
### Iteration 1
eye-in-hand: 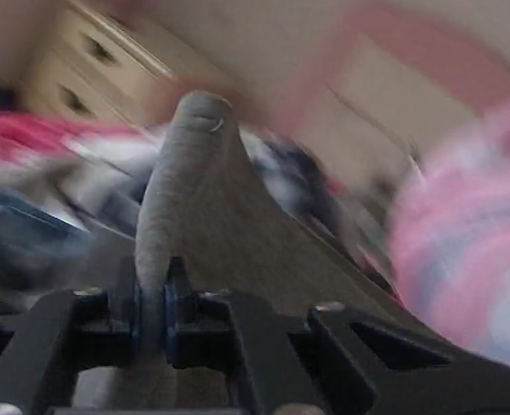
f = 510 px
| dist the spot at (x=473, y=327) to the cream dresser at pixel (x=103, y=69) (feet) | 4.0 |
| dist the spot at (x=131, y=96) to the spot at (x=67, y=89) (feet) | 1.0 |
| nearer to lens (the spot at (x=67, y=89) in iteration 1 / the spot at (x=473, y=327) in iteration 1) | spot at (x=473, y=327) in iteration 1 |
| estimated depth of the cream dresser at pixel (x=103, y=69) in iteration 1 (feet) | 4.8 |

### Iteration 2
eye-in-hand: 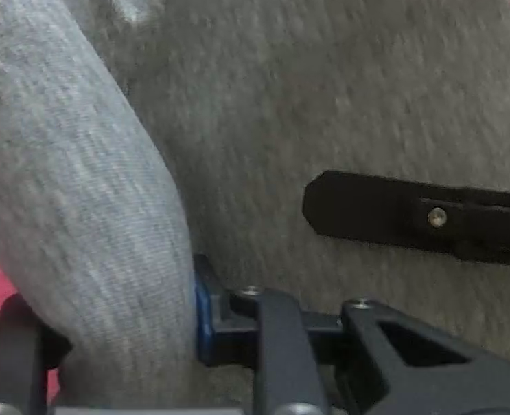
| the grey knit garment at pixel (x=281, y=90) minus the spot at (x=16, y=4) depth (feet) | 0.2 |
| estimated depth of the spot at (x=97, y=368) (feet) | 0.3 |
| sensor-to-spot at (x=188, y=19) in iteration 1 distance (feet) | 6.0 |

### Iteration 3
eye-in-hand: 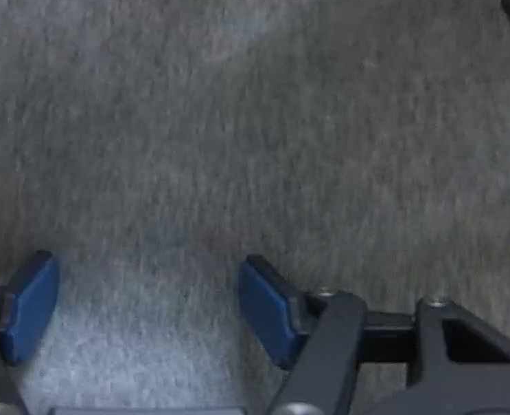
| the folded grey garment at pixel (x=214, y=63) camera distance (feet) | 0.5 |
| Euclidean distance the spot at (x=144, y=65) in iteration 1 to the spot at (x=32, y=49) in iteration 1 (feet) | 1.8 |
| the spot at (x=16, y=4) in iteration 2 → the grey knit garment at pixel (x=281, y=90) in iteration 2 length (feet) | 0.3 |
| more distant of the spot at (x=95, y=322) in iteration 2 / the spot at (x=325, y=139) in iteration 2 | spot at (x=325, y=139) in iteration 2 |
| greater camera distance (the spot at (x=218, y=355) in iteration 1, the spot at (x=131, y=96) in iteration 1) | spot at (x=131, y=96) in iteration 1 |
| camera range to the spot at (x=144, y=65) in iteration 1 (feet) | 4.5 |
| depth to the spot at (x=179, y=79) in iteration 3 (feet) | 0.5 |
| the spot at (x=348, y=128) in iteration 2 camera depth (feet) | 0.5 |
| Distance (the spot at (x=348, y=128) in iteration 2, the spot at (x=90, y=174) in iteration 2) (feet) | 0.3 |
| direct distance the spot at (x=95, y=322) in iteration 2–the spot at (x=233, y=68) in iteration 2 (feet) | 0.3 |
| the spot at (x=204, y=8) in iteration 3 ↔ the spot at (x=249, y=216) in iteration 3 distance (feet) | 0.2 |
